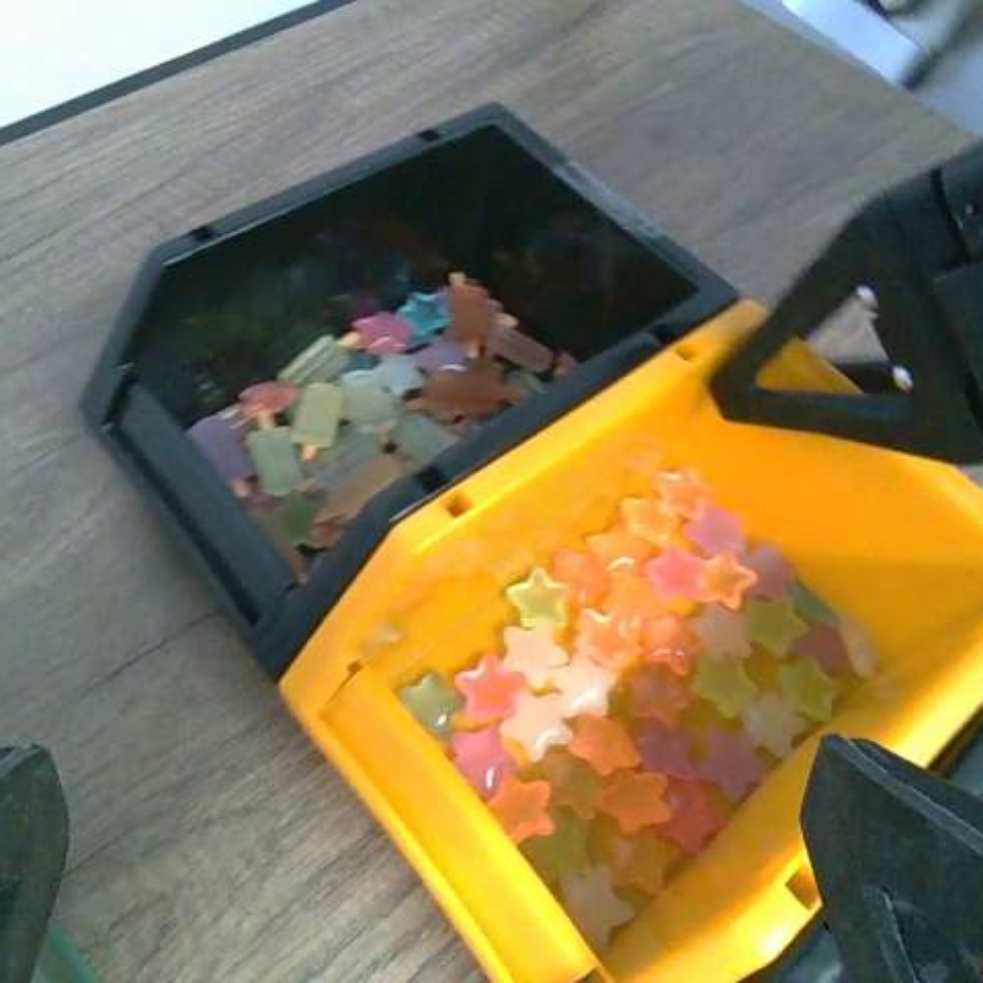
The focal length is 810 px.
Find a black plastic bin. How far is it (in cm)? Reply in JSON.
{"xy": [474, 195], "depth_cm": 30.7}
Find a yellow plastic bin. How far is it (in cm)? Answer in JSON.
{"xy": [910, 551], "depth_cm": 23.6}
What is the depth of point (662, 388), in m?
0.228
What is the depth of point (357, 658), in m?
0.210
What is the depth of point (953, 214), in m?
0.159
